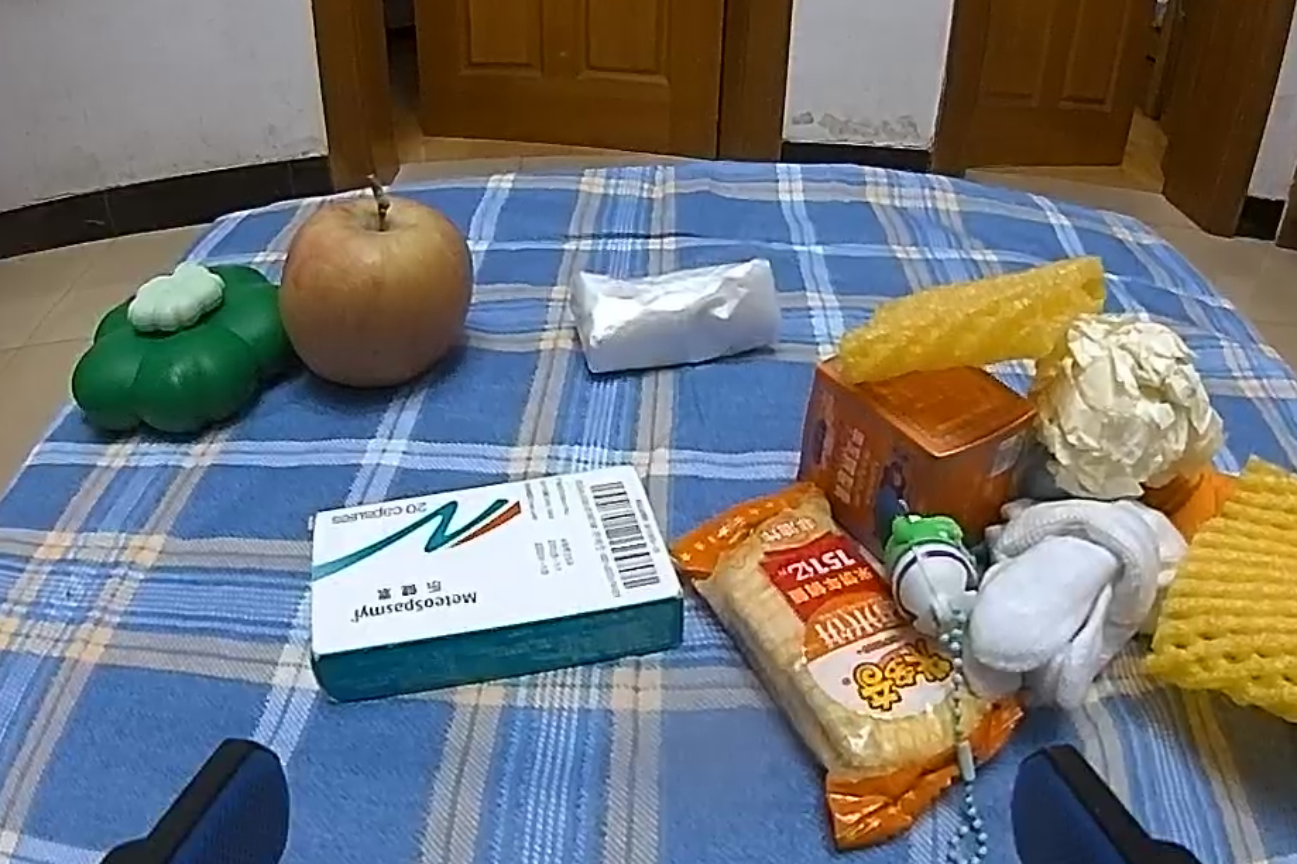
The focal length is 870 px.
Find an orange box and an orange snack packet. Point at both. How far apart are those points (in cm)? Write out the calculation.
Orange box: pixel (936, 441), depth ~ 21.0 cm
Orange snack packet: pixel (803, 600), depth ~ 20.0 cm
Gap in the image plane ~ 5.2 cm
Depth gap = 21.0 - 20.0 = 1.0 cm
Straight-line distance = sqrt(gap in the image plane**2 + depth gap**2) = sqrt(5.2**2 + 1.0**2) = 5.3 cm
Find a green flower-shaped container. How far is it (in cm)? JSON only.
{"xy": [175, 384], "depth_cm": 26.4}
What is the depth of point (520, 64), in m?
1.929
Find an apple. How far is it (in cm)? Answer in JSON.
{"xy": [371, 268], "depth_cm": 26.2}
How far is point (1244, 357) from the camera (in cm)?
33.2
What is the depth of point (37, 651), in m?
0.198
